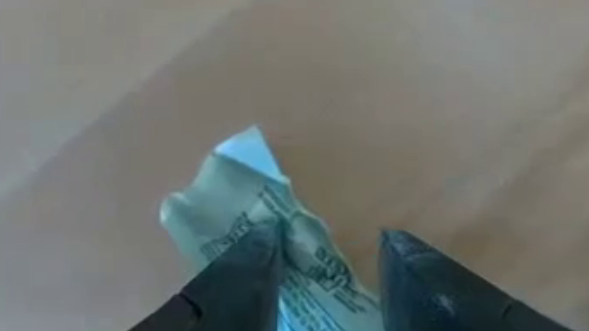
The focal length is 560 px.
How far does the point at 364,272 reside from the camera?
4.45 inches

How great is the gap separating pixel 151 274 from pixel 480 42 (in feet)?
0.25

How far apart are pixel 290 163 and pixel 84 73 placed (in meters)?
0.04

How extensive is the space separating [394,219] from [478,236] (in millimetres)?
18

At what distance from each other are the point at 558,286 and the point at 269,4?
82 mm

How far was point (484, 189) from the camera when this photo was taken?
11.2 centimetres

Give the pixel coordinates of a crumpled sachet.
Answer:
(283, 292)

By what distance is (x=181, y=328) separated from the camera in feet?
0.22

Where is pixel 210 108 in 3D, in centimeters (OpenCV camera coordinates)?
(-1.6, -1.1, 10.5)

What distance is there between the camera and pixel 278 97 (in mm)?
106

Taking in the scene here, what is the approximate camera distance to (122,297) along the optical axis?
4.29 inches

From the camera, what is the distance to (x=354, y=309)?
112 millimetres

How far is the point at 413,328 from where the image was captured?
3.41 inches

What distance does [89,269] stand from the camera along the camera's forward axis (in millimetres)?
108

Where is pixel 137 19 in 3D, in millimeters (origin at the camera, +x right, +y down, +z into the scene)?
(-28, -26, 101)
